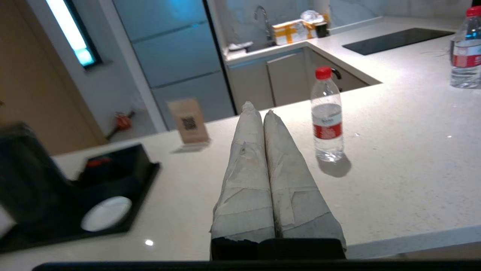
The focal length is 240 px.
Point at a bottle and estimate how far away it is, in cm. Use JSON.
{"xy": [328, 116], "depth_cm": 51.0}
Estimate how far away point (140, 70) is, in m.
1.92
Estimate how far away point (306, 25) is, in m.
1.95
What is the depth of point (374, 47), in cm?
127.6
